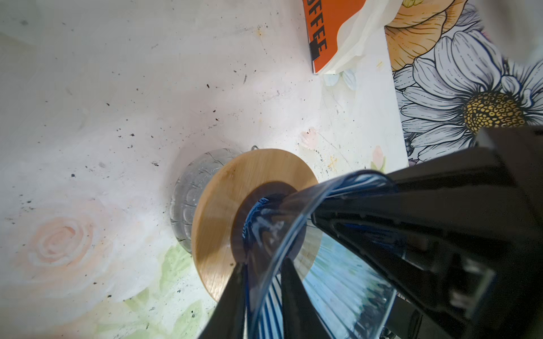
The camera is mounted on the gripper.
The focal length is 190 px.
How far does the point at [84, 303] lie from the point of view of this shot in inches? Just the number. 6.3
Between the point at [328, 12] and the point at [377, 120], how much farther out is the latter in inches? Just the number. 5.9
I'd like the distance from the camera to the point at [51, 26]. Measure in inches. Just the number. 5.7
